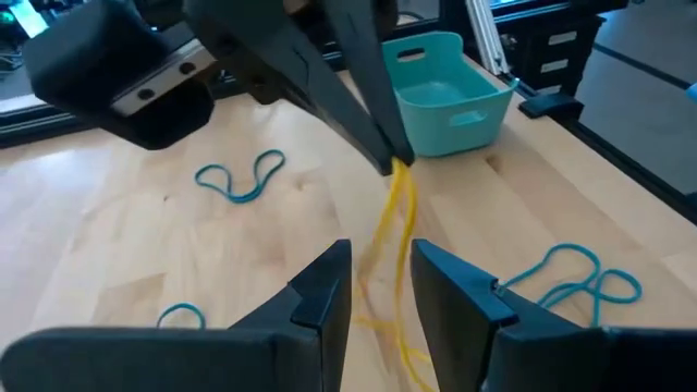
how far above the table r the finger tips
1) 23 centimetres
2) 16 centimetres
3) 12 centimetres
3
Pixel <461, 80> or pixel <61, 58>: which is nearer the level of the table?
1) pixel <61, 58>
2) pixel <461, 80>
2
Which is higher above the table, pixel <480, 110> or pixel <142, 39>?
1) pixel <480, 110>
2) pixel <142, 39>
2
